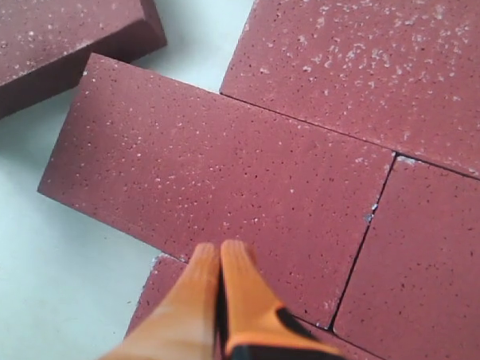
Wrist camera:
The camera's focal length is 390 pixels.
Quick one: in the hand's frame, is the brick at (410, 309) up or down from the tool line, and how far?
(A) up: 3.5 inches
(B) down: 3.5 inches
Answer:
B
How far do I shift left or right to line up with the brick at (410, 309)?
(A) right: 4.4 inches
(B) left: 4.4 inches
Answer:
A
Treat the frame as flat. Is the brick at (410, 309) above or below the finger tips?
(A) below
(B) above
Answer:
A
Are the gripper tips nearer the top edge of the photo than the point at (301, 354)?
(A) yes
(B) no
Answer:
A
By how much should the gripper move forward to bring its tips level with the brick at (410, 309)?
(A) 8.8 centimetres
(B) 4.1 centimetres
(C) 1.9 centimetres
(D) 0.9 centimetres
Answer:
A
